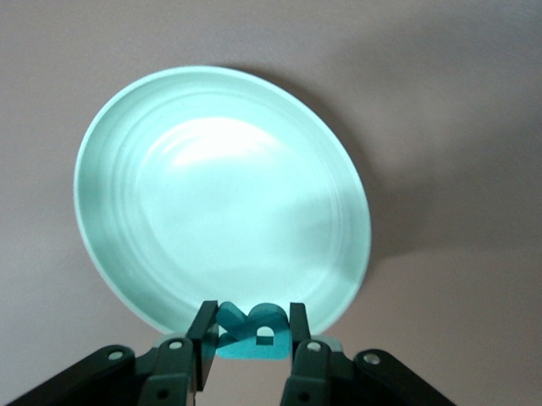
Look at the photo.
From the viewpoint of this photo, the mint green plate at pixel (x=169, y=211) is 24 cm away.
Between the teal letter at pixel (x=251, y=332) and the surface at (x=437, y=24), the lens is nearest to the teal letter at pixel (x=251, y=332).
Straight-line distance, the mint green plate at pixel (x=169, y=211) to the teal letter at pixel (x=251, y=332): 13 cm.
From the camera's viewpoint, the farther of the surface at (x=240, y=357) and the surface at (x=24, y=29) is the surface at (x=24, y=29).
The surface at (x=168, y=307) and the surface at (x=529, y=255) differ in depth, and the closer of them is the surface at (x=529, y=255).
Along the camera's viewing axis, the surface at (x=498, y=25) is 16 cm out.
